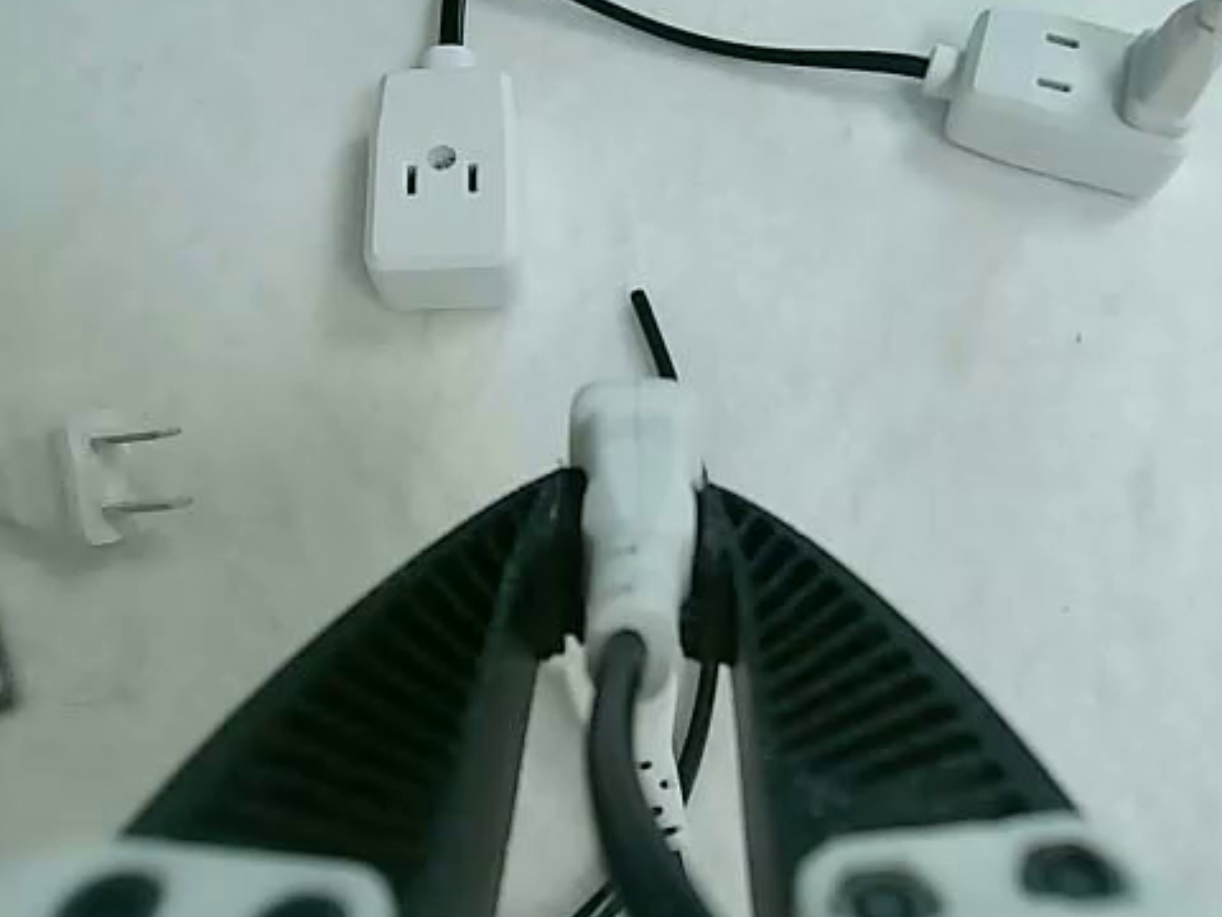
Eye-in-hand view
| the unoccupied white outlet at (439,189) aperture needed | 0.03 m. |
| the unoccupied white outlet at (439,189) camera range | 0.23 m. |
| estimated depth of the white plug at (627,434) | 0.14 m. |
